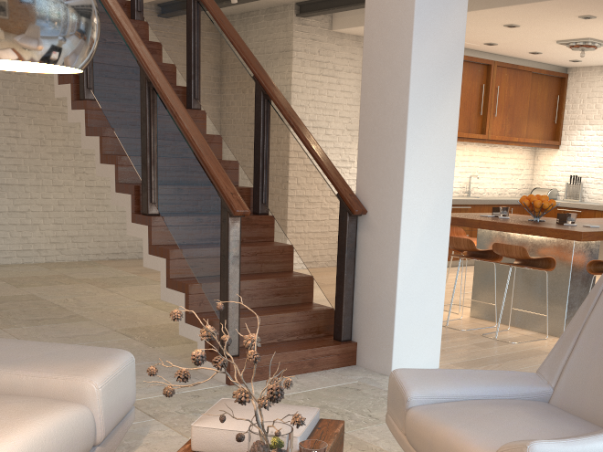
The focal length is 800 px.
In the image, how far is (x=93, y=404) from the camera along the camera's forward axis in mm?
3066

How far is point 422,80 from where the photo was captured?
16.2 feet

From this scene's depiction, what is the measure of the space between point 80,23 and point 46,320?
519cm

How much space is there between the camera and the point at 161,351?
5.53m

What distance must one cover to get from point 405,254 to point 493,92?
667cm

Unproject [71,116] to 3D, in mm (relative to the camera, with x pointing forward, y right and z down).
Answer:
(6421, -1745, -810)

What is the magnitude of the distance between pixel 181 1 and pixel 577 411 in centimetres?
505

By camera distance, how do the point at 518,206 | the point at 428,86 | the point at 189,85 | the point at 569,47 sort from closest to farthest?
the point at 428,86
the point at 189,85
the point at 569,47
the point at 518,206

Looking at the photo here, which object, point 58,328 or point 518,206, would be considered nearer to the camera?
point 58,328

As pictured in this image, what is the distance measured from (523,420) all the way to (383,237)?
2.34m

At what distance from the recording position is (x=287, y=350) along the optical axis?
5.01 m

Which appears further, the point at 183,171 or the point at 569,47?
the point at 569,47

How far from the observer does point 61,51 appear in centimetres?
156

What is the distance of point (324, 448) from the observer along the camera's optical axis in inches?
93.9

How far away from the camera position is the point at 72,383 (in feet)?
10.1

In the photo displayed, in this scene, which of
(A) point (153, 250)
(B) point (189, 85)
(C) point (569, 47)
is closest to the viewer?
(A) point (153, 250)

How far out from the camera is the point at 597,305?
3.15 m

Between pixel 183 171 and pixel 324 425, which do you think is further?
pixel 183 171

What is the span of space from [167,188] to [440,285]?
1890 millimetres

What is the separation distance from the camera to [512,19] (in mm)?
8480

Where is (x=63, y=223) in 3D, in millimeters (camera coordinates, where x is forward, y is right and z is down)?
(9729, -2804, -8)

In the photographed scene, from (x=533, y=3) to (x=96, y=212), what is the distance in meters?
5.49

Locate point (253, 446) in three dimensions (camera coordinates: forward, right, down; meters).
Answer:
(1.98, -0.12, 0.56)
